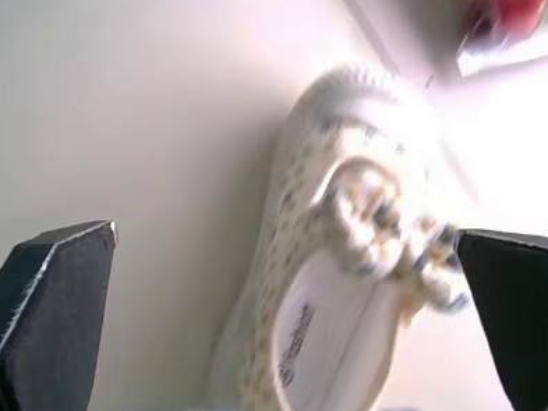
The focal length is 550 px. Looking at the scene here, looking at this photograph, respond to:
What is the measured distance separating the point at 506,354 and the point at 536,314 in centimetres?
1.1

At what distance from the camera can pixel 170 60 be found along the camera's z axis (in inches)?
9.15

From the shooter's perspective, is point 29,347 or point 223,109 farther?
point 223,109

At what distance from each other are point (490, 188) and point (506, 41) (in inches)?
3.10

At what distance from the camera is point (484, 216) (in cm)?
26.8

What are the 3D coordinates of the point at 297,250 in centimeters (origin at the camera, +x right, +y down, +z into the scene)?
(0.8, 1.6, 19.6)

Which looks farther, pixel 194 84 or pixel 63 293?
pixel 194 84

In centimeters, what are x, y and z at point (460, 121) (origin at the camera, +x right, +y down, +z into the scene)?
(9.3, -4.2, 27.9)

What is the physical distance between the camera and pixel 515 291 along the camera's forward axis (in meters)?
0.09

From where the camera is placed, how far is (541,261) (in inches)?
3.07

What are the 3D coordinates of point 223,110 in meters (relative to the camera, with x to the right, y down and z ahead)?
(-0.021, -0.040, 0.232)

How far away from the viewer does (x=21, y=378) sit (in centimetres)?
6.0

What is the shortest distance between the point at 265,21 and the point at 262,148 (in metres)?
0.06

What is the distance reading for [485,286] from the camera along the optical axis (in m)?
0.09

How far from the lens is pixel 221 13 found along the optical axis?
0.808 feet

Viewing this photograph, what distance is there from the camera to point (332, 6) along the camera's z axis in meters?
0.27

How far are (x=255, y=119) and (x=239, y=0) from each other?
0.06 m

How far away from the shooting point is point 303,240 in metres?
0.20

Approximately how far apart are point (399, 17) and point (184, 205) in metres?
0.15

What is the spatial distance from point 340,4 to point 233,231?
0.13 metres
